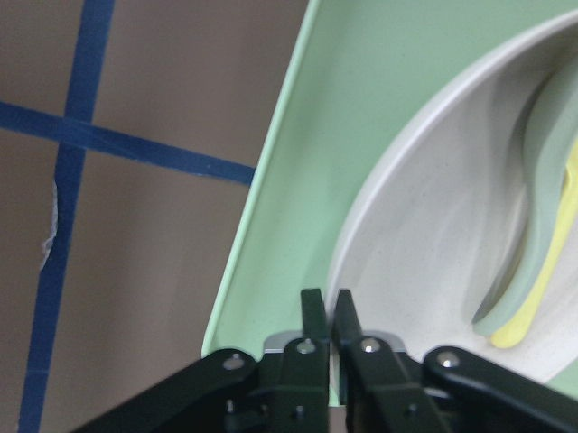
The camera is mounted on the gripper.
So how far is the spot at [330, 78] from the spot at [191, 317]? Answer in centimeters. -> 13.3cm
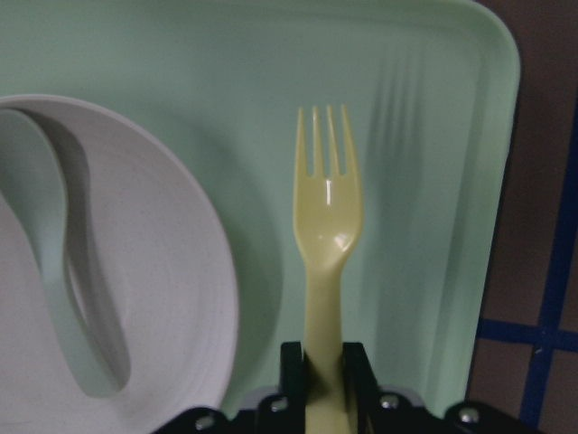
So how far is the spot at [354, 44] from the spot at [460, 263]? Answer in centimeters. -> 12.0cm
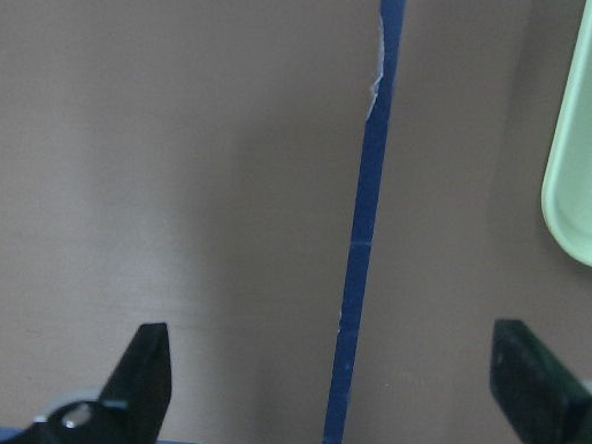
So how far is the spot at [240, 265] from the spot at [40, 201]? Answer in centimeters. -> 9.2cm
